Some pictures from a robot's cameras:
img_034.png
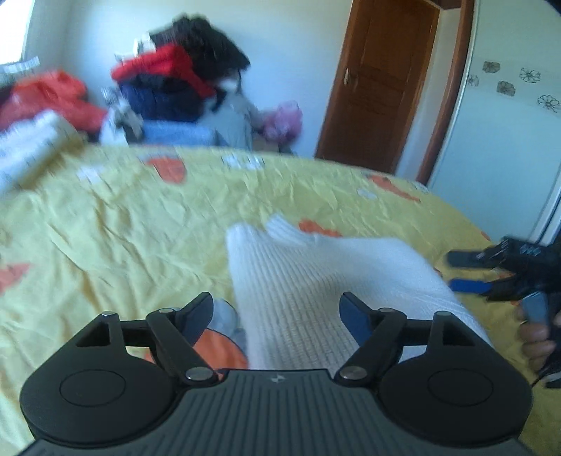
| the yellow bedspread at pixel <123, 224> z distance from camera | 0.30 m |
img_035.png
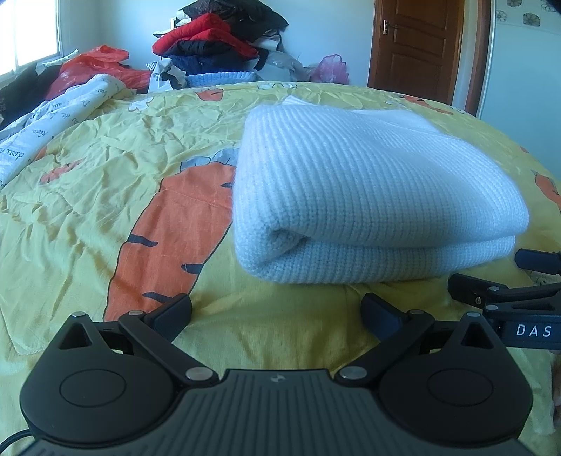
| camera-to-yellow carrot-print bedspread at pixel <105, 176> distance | 0.25 m |
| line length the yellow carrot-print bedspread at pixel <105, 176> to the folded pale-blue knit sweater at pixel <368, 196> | 0.27 m |
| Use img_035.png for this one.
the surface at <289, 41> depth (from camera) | 1.78 m |
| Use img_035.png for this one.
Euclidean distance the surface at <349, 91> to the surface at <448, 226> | 0.58 m |
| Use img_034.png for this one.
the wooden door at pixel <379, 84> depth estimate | 1.98 m |
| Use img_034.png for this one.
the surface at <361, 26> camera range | 1.65 m |
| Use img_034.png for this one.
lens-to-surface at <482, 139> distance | 0.92 m |
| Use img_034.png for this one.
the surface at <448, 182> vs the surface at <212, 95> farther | the surface at <212, 95> |
